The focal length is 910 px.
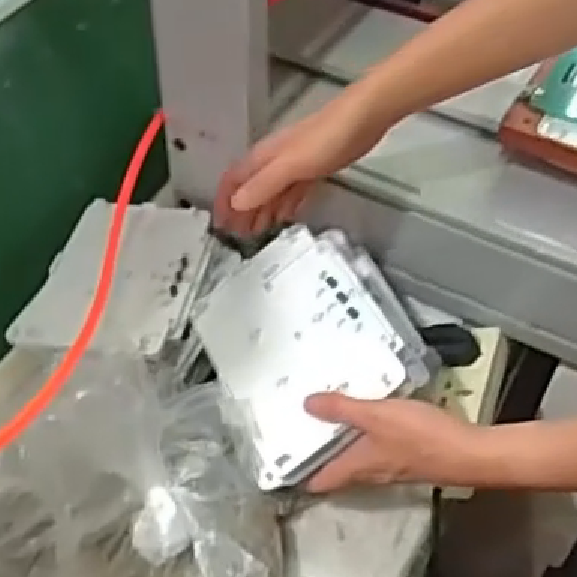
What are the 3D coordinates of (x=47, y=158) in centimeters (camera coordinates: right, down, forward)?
(-28.1, -15.2, 105.8)

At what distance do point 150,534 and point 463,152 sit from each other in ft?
1.43

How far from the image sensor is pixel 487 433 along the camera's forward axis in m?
0.62

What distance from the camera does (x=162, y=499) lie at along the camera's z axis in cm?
70.1

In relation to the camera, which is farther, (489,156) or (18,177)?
(18,177)

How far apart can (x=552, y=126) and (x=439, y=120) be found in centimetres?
11.6

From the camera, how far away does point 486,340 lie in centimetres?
83.8

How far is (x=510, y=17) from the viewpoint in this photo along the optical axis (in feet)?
2.26

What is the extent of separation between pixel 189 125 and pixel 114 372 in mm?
282

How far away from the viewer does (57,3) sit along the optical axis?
4.180 ft

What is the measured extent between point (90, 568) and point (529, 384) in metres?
0.45

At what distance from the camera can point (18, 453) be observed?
64.5 centimetres

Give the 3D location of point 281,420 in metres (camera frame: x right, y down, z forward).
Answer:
(-0.006, 0.102, 0.711)

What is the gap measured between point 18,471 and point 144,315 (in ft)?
0.65

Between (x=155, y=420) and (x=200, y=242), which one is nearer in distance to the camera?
(x=155, y=420)

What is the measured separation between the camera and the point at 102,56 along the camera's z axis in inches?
46.86

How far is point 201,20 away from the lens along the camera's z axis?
0.76 m

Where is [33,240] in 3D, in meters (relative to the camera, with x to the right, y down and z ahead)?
(-0.273, -0.052, 0.976)

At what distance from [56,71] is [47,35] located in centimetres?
9.5

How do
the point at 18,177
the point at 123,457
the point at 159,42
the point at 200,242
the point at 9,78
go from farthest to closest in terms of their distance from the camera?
the point at 9,78 > the point at 18,177 > the point at 200,242 > the point at 159,42 > the point at 123,457

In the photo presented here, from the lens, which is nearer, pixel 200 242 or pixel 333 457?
pixel 333 457

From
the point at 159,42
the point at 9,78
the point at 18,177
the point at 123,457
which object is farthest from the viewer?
the point at 9,78

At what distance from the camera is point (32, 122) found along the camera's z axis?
1.10 metres
